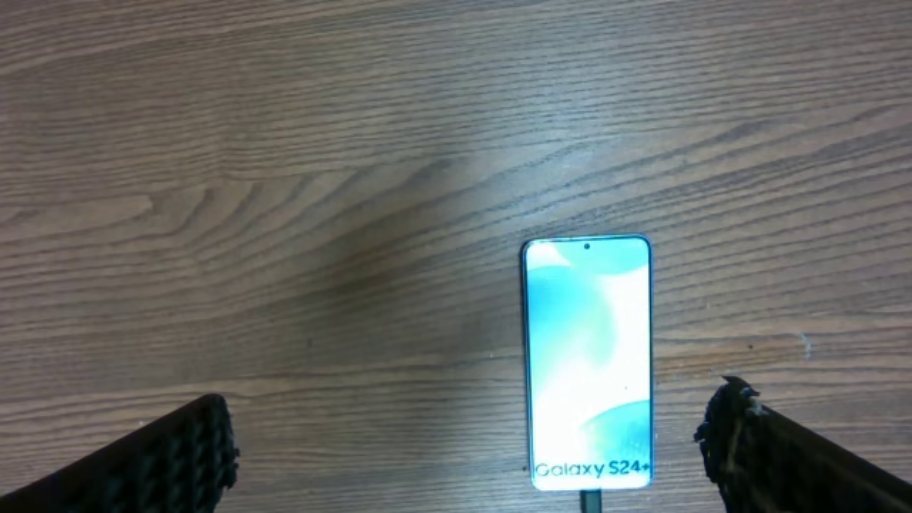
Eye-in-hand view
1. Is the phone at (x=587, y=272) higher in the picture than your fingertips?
yes
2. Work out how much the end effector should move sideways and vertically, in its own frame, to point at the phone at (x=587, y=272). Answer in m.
0.08 metres to the right / 0.06 metres down
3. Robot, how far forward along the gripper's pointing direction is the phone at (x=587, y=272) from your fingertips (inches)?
7 inches
